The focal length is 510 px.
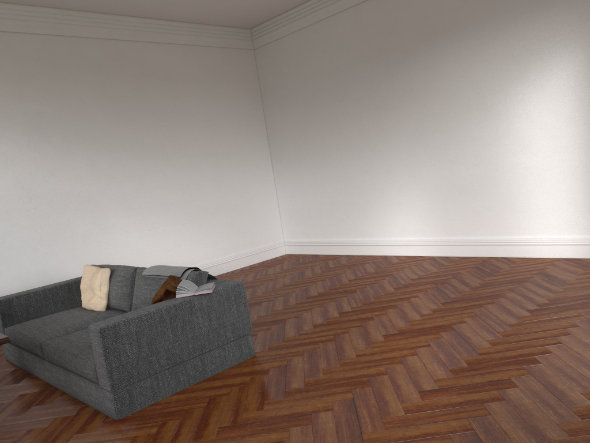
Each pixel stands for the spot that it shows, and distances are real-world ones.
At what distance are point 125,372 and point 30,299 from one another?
8.05 feet

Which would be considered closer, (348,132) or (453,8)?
(453,8)

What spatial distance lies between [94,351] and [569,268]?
15.6 ft

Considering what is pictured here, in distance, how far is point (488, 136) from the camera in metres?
6.30

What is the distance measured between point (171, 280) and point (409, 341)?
1.99 metres

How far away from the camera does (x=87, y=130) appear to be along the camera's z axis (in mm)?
6881

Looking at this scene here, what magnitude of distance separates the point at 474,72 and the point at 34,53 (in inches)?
216

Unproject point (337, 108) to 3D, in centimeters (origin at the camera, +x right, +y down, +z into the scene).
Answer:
(65, -192, 788)

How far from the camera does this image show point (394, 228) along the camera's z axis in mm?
7555

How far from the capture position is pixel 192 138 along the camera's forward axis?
8020 mm

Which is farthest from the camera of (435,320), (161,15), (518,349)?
(161,15)

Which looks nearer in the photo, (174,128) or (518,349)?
(518,349)

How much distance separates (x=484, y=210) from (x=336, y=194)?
8.14 ft

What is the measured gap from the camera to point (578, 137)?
5.60 m

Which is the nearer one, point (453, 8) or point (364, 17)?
point (453, 8)

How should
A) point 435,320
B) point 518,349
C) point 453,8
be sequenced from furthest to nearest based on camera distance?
1. point 453,8
2. point 435,320
3. point 518,349

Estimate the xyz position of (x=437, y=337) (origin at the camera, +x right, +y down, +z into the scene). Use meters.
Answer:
(1.12, 0.83, 4.04)

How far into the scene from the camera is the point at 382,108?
24.0ft

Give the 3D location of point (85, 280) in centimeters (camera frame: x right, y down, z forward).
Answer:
(-217, 50, 530)

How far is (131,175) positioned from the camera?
287 inches

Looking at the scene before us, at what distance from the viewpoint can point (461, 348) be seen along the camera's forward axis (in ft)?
12.3

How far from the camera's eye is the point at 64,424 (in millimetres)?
3491

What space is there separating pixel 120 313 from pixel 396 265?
3662 millimetres
